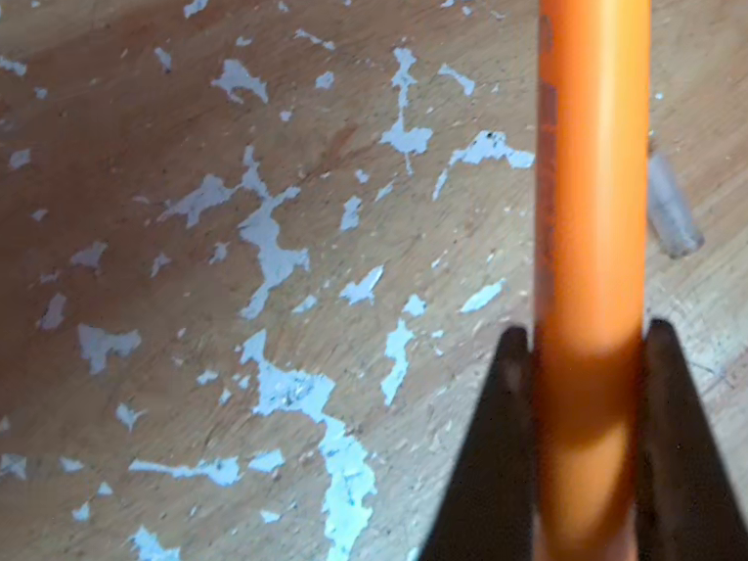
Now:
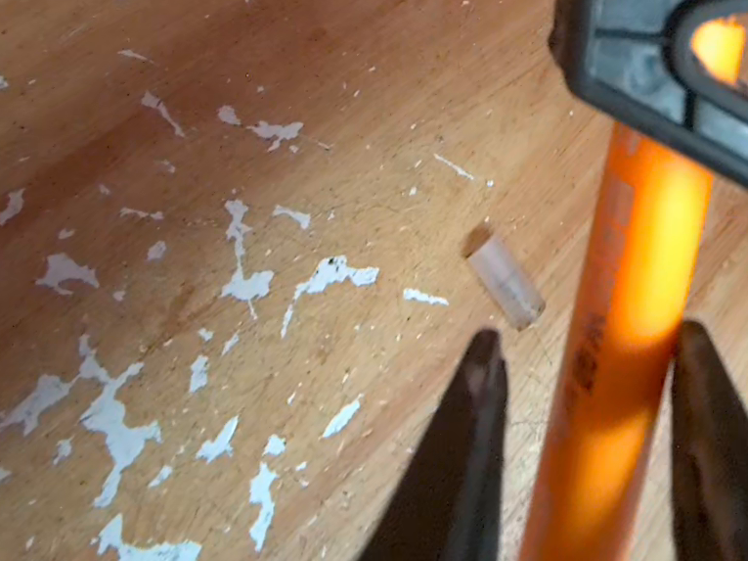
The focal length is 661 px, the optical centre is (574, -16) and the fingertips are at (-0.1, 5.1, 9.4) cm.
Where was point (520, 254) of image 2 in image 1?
[681, 178]
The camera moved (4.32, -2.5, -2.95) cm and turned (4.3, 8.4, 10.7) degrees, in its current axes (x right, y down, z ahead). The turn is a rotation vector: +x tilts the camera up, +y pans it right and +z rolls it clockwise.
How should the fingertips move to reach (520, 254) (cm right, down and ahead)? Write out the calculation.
Match in image 1: (681, 178)
Lens distortion: small
Corrected for the turn = (681, 178) rotated by (-4.3, -8.4, -10.7) degrees = (624, 215)
Shift in x = 624 − 520 = 104 px
Pixels from centre = 624 − 574 = 50 px
Depth = (focal length × move right − pixels from centre × move ahead) ÷ shift = (661 × 4.32 − 50 × (-2.95)) ÷ 104 = (2855.52 − (-147.5)) ÷ 104 = 3003.02 ÷ 104 = 28.9 cm
Right of the camera ≈ -2.4 cm
Down from the camera ≈ 11.0 cm
Offset = (right, down, depth) − fingertips = (-2.4, 11.0, 28.9) − (-0.1, 5.1, 9.4) = (-2.3, 5.9, 19.5) cm
Between the fingers? no
